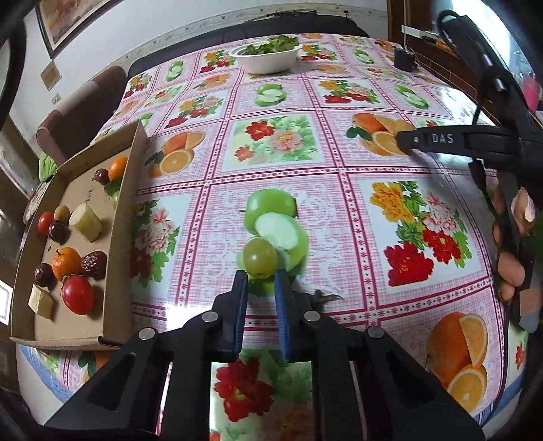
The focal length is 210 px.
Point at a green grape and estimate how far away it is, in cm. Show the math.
Position in the image: (259, 254)
Edges: (259, 238), (259, 279)
Size in pixels = 279 − 238 = 41 px
True size ≈ 2.6 cm
Distance from the camera = focal length × true size ÷ size in pixels = 210 × 2.6 ÷ 41 = 13.3 cm
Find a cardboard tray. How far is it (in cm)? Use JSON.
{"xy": [106, 326], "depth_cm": 8.9}
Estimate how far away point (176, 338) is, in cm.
6.9
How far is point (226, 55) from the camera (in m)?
0.404
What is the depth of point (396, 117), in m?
0.211
